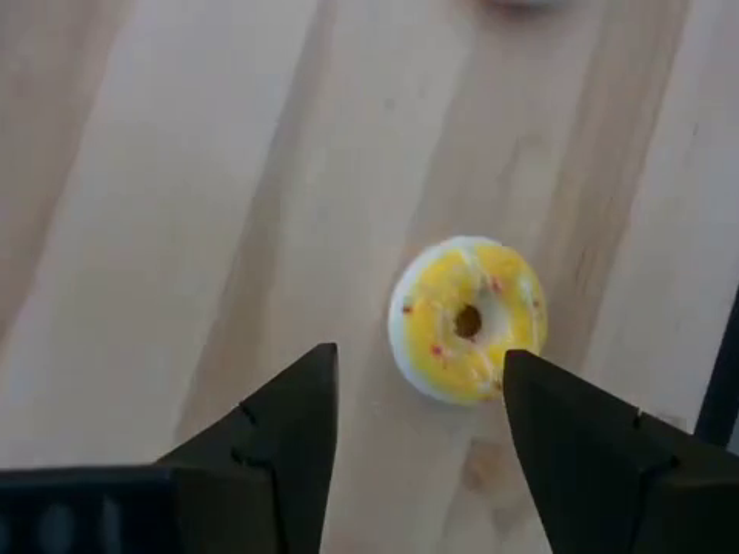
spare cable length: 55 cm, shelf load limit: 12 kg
Give the depth of the yellow donut located at 470,320 relative to the camera. (Unit: inches) Answer in JSON. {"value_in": 6.2}
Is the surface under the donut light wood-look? Yes, it is
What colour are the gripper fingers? Black
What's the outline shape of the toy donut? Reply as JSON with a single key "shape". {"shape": "ring"}
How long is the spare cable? 55 cm
